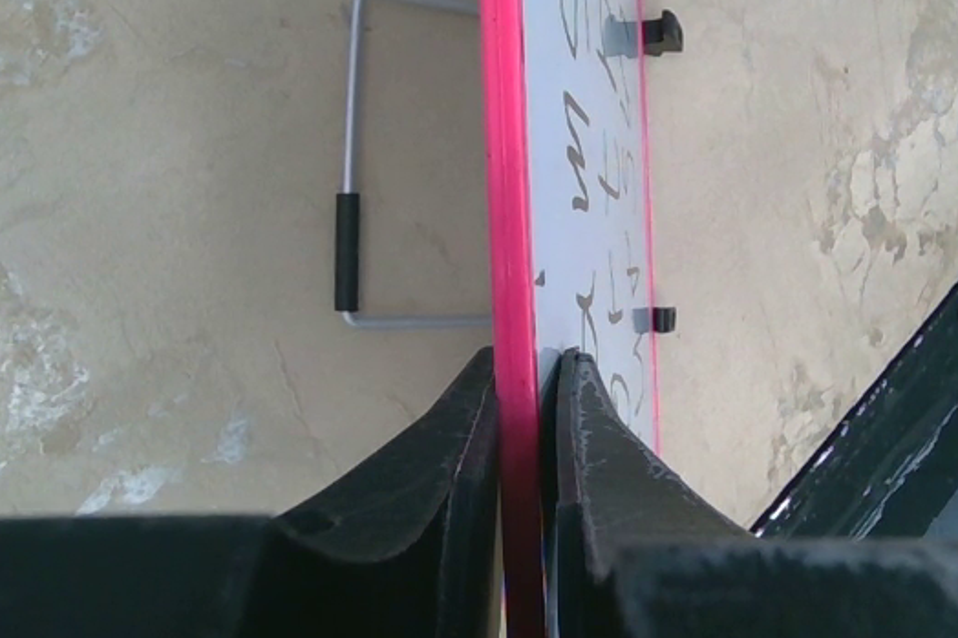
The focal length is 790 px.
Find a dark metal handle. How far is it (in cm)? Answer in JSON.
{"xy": [346, 203], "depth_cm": 35.2}
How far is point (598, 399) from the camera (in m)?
0.118
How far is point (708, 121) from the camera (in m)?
0.458
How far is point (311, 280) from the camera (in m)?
0.349
